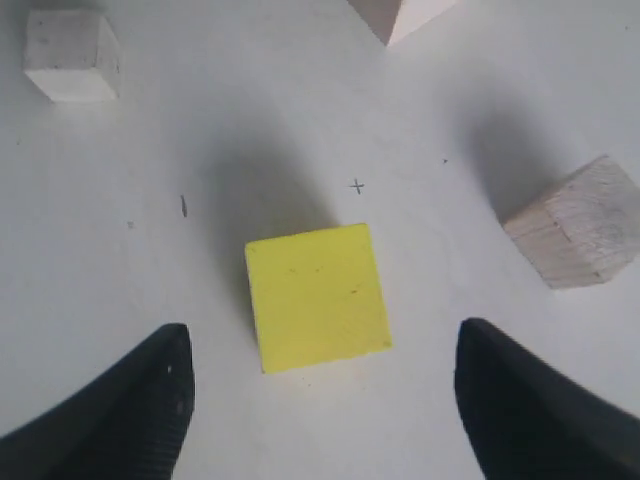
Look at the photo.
Should you shift left or right to be lined up with the large pale wooden cube at (578, 234)?
=> Right
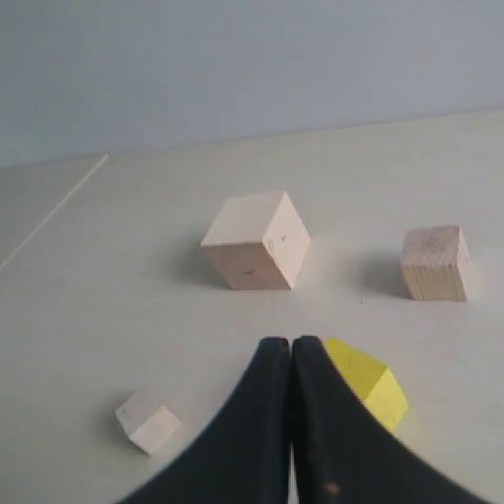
Should you shift left or right to be lined up with the yellow cube at (371, 378)?
=> Right
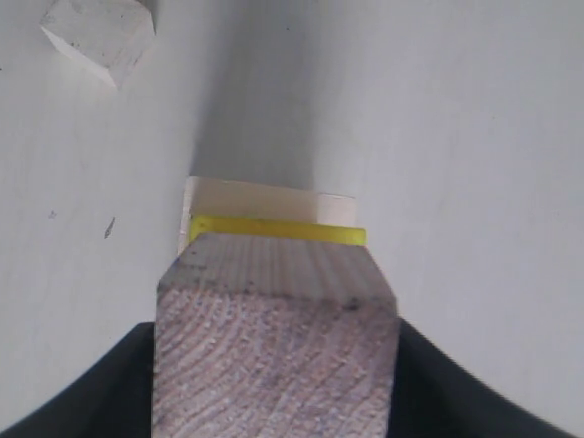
Should you shift left or right to be lined up with the large pale wooden cube at (106, 35)?
=> Left
